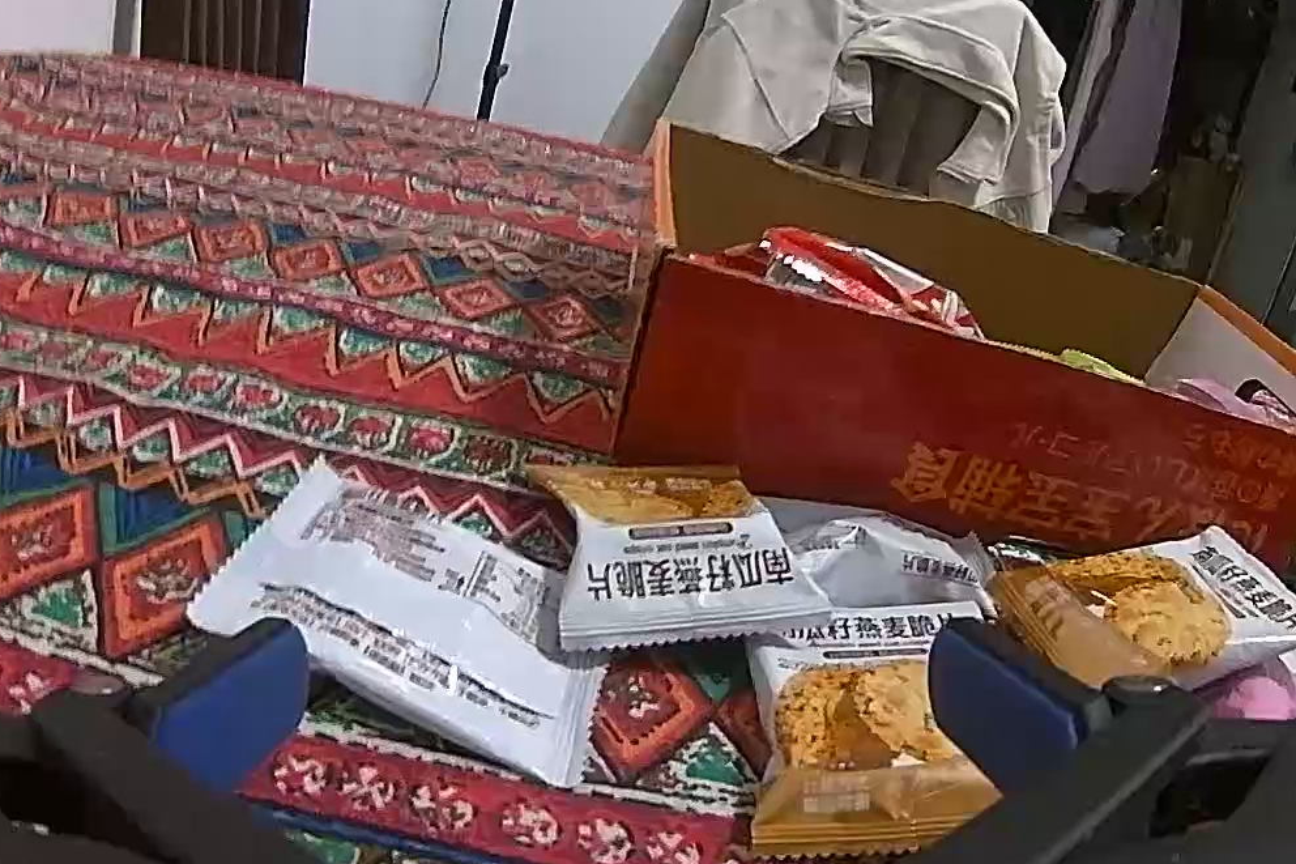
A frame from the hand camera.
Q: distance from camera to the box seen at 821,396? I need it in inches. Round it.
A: Around 11 inches.
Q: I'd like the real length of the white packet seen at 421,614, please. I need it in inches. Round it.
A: Around 3 inches.
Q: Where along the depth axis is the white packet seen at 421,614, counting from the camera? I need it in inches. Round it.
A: Around 8 inches.
